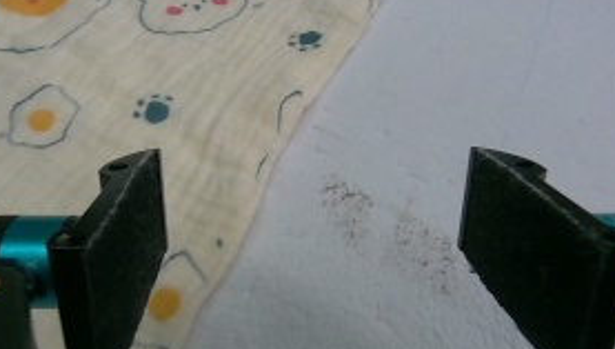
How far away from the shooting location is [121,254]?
7.8 cm

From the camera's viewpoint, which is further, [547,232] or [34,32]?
[34,32]

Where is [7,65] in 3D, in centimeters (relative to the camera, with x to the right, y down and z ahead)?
(-12.9, -4.7, 19.5)

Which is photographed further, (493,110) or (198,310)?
(493,110)

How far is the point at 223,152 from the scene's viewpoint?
17.6 cm

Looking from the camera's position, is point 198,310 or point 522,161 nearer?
point 522,161

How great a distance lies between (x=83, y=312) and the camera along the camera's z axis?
0.218 feet

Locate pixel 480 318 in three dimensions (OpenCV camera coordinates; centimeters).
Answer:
(5.0, 4.2, 14.6)

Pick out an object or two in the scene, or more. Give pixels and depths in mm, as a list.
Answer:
- cloth [16,41]: 204 mm

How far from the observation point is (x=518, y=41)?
22.6 cm

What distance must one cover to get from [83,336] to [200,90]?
5.51 inches

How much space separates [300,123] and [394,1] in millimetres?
95

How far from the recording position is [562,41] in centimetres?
22.8

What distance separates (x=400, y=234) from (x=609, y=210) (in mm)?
74

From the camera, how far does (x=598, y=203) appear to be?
6.89 inches

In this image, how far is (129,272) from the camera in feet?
0.267

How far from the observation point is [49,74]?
19.3 cm
